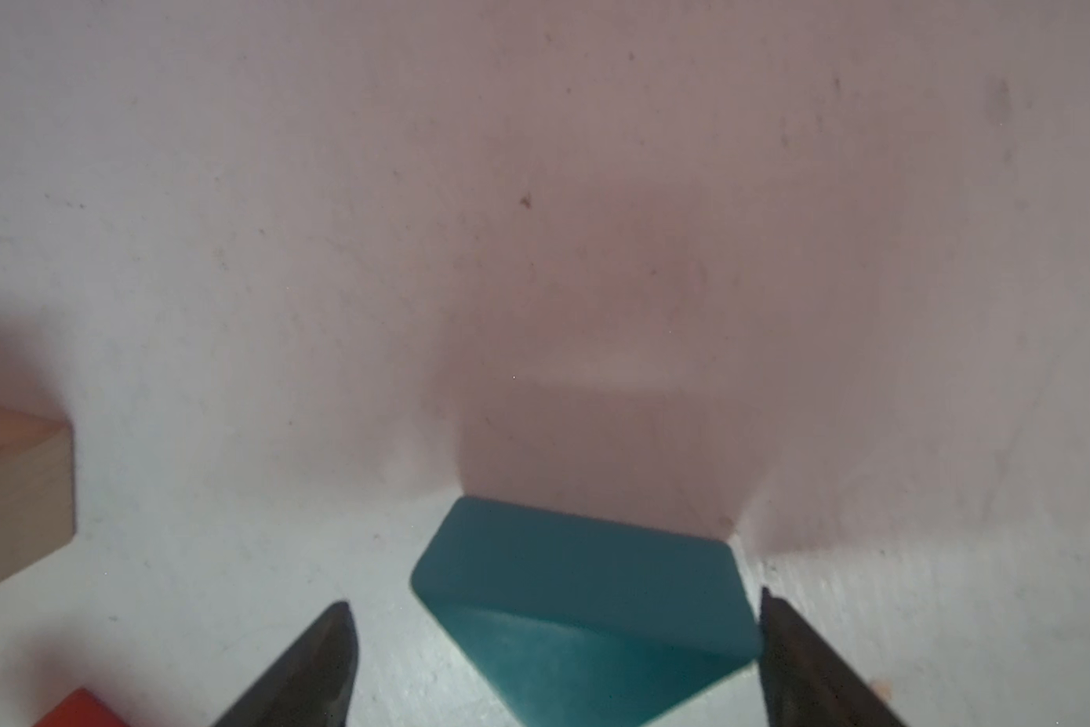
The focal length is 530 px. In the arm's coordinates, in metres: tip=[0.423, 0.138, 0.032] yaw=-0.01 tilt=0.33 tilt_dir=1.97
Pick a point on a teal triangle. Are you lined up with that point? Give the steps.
Teal triangle: pixel (584, 685)
Spot straight below the gripper: (569, 630)
Error right in the picture: about 0.003 m
Error up in the picture: about -0.006 m
Picture right, in the arm's axes = (cos(yaw), sin(yaw)) = (cos(-0.01), sin(-0.01)) = (1.000, -0.010)
Picture up, in the arm's axes = (-sin(yaw), cos(yaw)) = (0.010, 1.000)
Move = error right * picture right + error up * picture up = 0.003 * (1.000, -0.010) + (-0.006) * (0.010, 1.000) = (0.003, -0.006) m
Target = tip + move = (0.423, 0.138) + (0.003, -0.006) = (0.426, 0.132) m
Distance to move = sqrt(0.003^2 + (-0.006)^2) = 0.007 m
Lined up (within 0.02 m)? 0.007 < 0.02, so yes
